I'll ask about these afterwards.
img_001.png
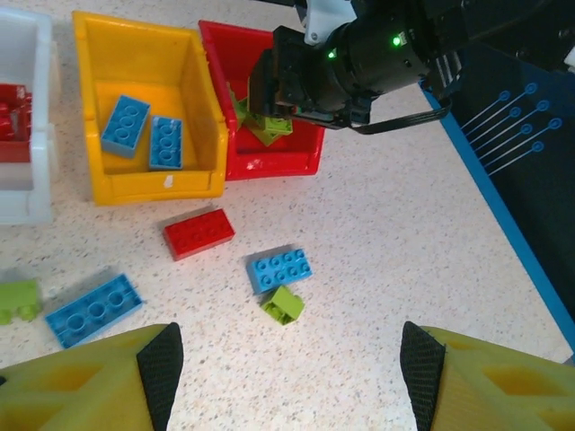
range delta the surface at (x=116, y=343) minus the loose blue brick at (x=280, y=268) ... -289 millimeters
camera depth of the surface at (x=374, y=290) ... 428 millimeters
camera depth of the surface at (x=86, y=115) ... 284 millimeters
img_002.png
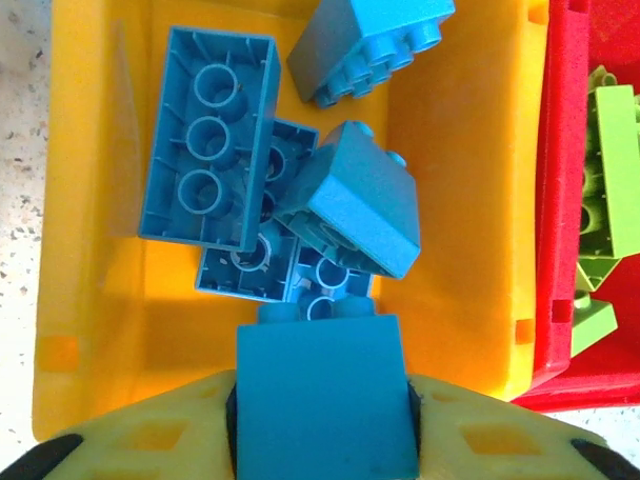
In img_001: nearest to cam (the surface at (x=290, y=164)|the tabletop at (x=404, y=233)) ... the surface at (x=290, y=164)
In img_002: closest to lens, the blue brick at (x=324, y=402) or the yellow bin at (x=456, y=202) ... the blue brick
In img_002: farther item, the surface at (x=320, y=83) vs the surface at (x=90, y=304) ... the surface at (x=320, y=83)
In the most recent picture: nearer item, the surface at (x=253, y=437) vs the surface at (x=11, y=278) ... the surface at (x=253, y=437)
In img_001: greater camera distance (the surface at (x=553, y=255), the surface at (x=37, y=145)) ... the surface at (x=553, y=255)
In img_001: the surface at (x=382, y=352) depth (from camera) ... 394 millimeters
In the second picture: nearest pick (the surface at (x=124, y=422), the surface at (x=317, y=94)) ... the surface at (x=124, y=422)
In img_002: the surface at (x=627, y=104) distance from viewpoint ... 150 millimeters
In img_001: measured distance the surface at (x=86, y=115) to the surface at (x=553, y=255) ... 714 millimeters
